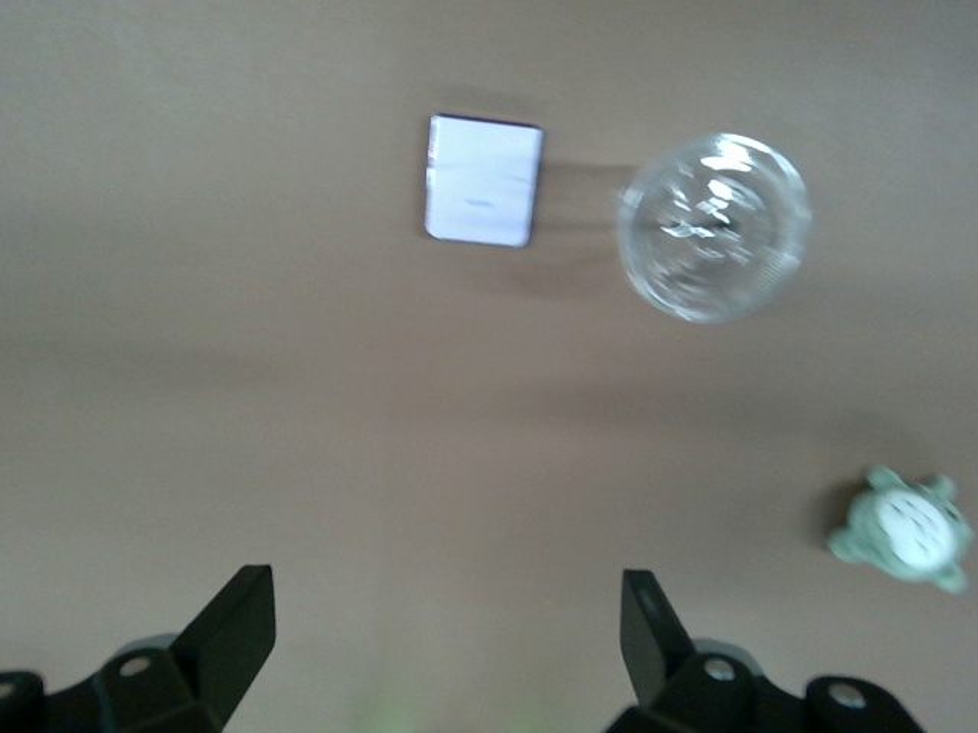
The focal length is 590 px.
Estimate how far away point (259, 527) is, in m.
0.538
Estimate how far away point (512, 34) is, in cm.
40.9
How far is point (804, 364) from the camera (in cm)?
49.5
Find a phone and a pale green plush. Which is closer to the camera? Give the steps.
Phone: at (483, 161), depth ≈ 42.2 cm
Pale green plush: at (905, 530), depth ≈ 48.5 cm
Comparison: 42.2 < 48.5
Closer: phone
